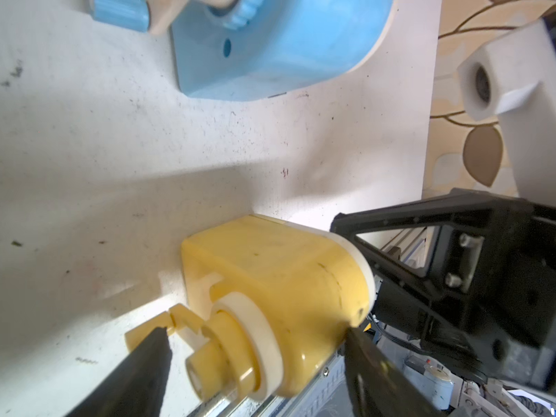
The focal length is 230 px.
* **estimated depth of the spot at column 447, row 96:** 501 millimetres
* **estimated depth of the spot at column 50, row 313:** 88 millimetres
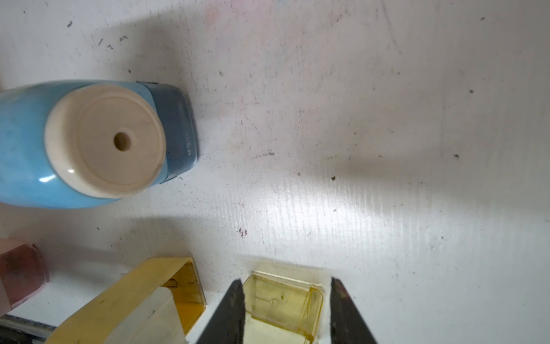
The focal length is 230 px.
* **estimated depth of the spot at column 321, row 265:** 157 millimetres
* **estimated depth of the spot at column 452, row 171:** 120 millimetres
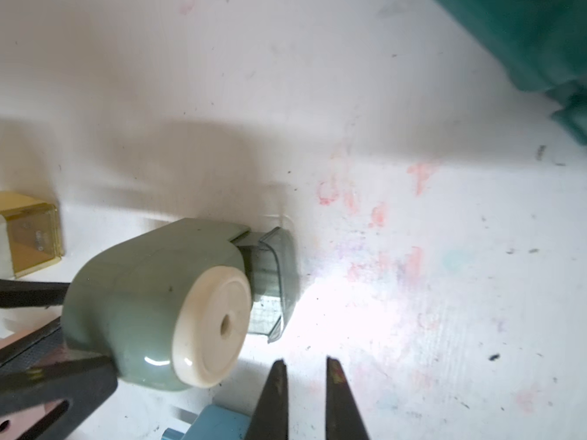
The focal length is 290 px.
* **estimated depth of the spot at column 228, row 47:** 157 millimetres
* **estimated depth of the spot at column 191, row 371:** 120 millimetres
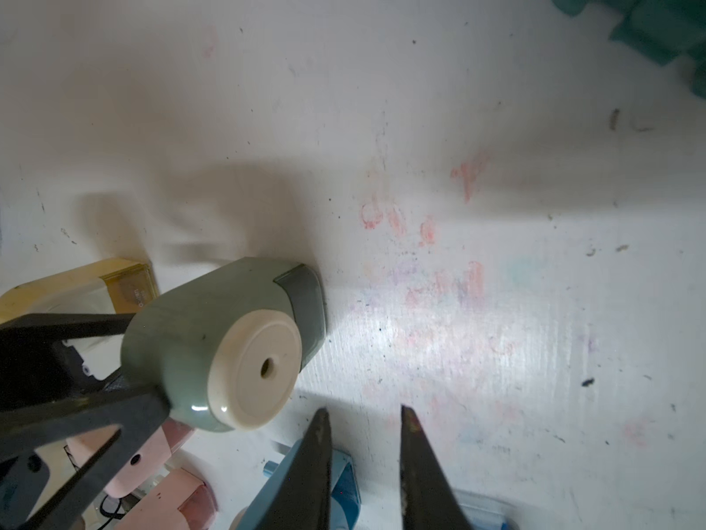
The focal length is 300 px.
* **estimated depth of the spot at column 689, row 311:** 106 millimetres
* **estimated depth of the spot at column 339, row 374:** 194 millimetres
